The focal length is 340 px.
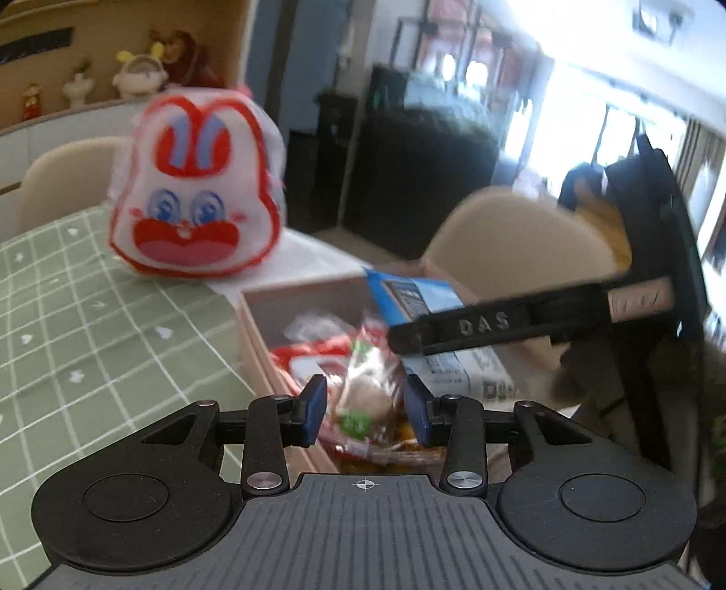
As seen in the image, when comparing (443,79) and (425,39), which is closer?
(443,79)

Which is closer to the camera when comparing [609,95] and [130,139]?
[130,139]

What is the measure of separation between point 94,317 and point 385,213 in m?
2.094

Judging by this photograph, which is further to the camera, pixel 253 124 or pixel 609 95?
pixel 609 95

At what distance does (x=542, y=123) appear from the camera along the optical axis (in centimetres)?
343.9

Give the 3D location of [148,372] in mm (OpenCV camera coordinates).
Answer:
(-182, 61, 243)

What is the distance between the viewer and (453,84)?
70.19 inches

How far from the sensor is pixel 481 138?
5.543 feet

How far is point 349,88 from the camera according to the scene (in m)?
1.986

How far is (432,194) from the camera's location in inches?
76.95

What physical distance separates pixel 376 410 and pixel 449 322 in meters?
0.066

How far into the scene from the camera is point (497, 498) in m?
0.055

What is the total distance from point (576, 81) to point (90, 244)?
4977 mm

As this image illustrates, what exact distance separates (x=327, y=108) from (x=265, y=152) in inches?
80.73

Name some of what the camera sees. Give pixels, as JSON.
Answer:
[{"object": "clear-wrapped snack", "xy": [368, 390]}, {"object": "box", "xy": [254, 326]}]

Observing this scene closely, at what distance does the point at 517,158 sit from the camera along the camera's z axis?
1840mm

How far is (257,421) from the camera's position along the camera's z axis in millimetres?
85

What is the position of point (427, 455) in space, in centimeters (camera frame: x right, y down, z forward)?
(3.5, 8.5, 17.0)
